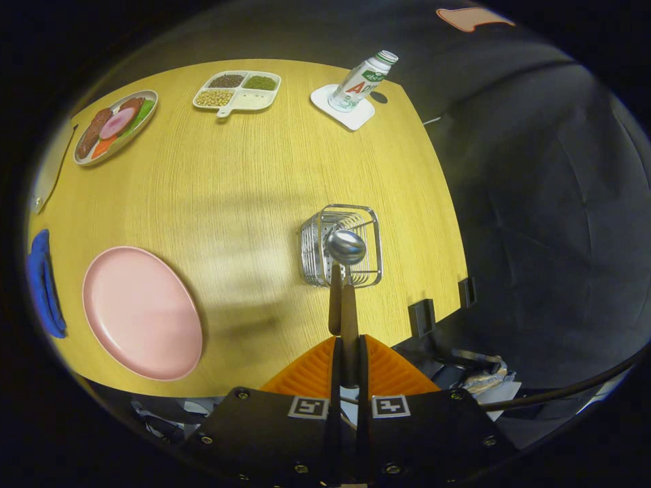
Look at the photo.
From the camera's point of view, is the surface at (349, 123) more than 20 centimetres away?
yes
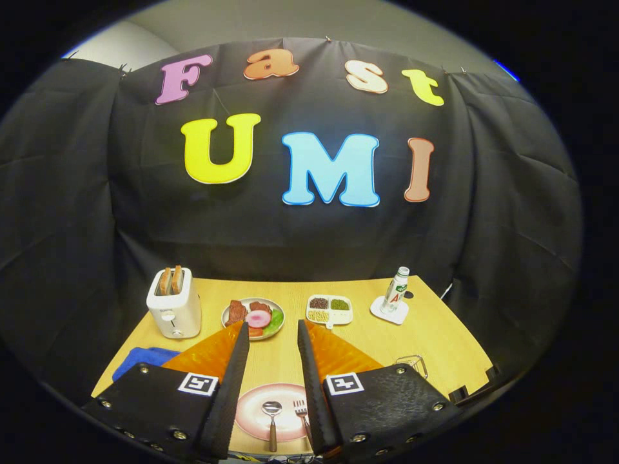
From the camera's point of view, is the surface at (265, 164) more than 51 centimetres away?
yes
